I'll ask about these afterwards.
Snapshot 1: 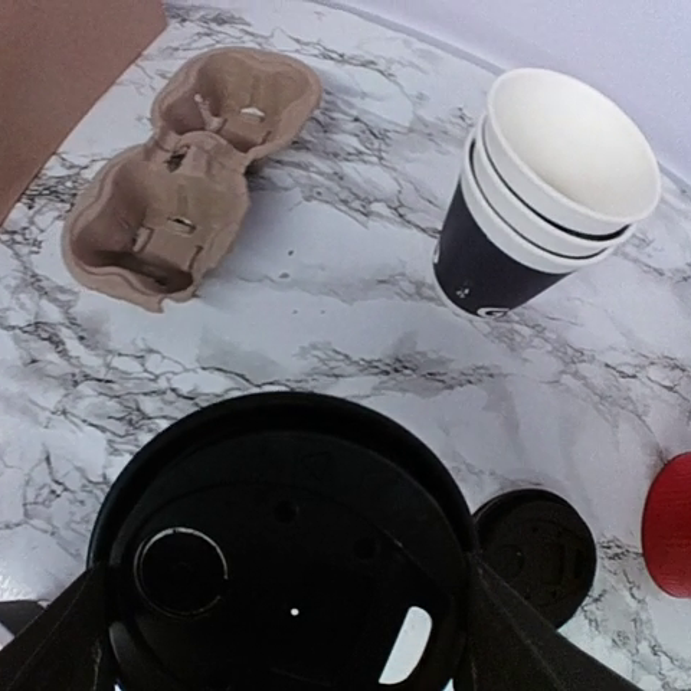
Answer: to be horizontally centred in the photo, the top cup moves left.
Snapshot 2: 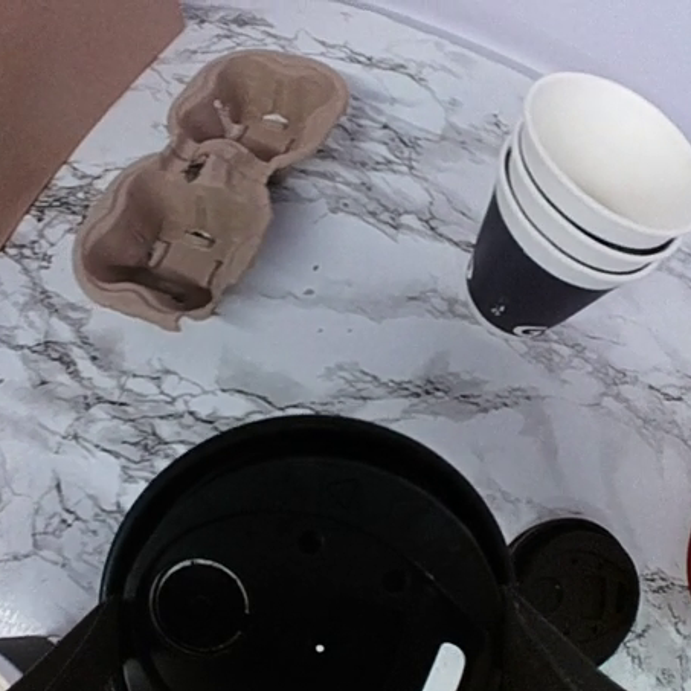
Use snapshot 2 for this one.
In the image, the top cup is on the right.
